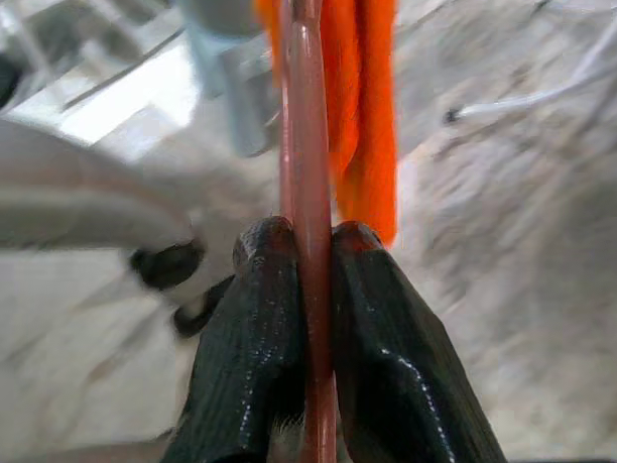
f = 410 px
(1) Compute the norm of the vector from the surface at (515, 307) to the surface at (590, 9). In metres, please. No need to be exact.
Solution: 0.81 metres
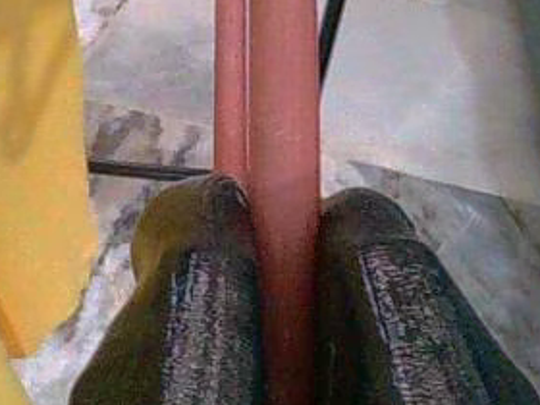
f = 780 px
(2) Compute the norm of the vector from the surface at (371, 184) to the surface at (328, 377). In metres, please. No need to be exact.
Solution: 0.93 metres
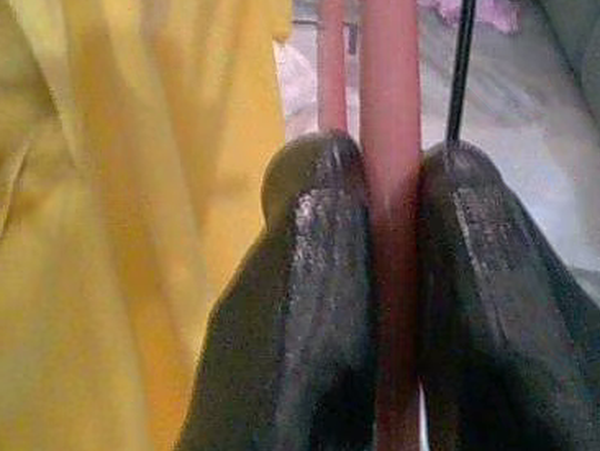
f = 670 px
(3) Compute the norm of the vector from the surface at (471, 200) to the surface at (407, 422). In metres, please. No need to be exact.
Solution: 0.03 metres
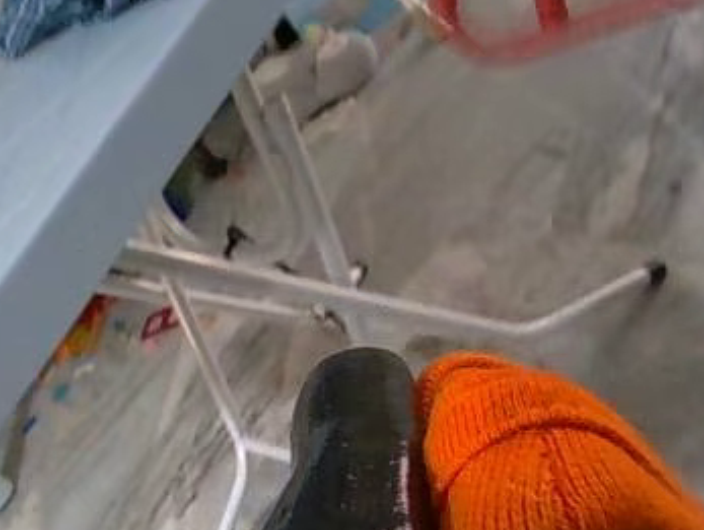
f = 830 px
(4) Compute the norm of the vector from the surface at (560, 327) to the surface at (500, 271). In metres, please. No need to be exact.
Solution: 0.24 metres
